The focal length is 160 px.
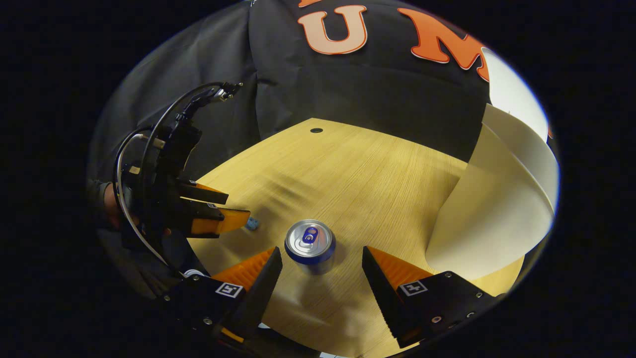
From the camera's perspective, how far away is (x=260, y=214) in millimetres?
278

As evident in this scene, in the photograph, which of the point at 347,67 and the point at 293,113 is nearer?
the point at 347,67

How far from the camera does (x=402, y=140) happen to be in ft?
1.537

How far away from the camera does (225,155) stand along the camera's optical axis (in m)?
0.682

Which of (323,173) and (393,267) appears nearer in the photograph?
(393,267)

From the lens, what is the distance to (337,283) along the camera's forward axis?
7.06 inches

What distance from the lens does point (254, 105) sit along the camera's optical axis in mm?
493

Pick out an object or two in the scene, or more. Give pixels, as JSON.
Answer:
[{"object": "pop can", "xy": [310, 245]}]

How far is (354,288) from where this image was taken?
0.171 m

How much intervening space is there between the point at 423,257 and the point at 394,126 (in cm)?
46.2

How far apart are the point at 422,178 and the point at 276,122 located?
0.540 m

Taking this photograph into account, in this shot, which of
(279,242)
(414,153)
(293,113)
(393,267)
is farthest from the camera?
(293,113)

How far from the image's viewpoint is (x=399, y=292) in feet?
0.204

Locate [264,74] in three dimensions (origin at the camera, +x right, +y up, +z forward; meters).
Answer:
(-0.190, 0.427, 0.398)

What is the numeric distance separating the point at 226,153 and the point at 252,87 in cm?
39.2

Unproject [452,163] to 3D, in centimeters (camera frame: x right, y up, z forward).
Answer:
(41.8, 7.0, 36.3)

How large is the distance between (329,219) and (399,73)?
0.469m

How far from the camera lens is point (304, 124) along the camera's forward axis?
0.587 metres
